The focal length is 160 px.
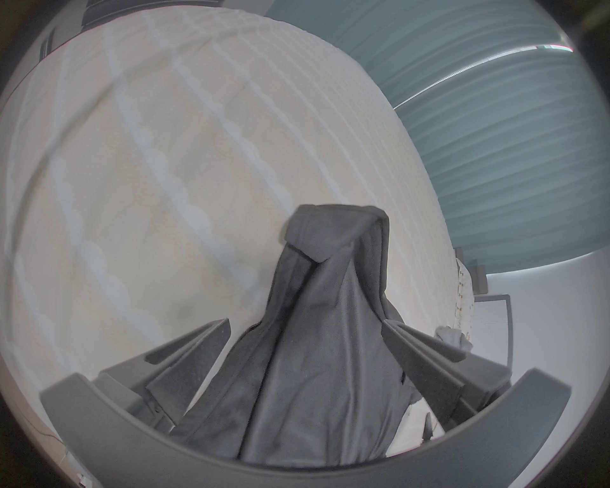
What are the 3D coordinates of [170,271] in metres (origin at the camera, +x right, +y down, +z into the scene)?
(-0.090, 0.019, 0.091)

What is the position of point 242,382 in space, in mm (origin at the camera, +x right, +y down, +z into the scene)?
(-47, 104, 96)

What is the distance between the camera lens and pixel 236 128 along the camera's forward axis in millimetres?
134

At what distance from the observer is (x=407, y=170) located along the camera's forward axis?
0.466m

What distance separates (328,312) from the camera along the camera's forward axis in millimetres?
157

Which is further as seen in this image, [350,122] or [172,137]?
[350,122]

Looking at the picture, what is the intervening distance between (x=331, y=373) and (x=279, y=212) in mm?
175

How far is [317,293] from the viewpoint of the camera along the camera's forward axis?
5.80 inches

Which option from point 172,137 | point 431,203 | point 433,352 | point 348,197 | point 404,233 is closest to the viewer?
point 433,352

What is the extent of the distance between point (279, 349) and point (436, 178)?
1506 millimetres

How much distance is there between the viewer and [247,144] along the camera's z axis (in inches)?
5.46

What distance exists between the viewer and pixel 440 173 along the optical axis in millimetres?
979

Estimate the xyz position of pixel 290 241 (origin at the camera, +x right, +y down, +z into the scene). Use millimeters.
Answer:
(-12, -2, 141)

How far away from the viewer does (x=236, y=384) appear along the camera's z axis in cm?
9.4

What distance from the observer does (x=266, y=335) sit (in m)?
0.114

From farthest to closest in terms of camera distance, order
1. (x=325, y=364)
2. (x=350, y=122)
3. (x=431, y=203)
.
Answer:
(x=431, y=203) > (x=350, y=122) > (x=325, y=364)

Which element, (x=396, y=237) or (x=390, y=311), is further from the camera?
(x=396, y=237)

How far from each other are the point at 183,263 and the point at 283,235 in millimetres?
84

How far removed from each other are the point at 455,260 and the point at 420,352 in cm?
138.0

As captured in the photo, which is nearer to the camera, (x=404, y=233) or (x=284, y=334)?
(x=284, y=334)

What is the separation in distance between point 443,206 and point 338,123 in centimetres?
138.6

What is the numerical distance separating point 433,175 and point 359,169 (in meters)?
1.262

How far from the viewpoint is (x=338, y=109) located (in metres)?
0.263
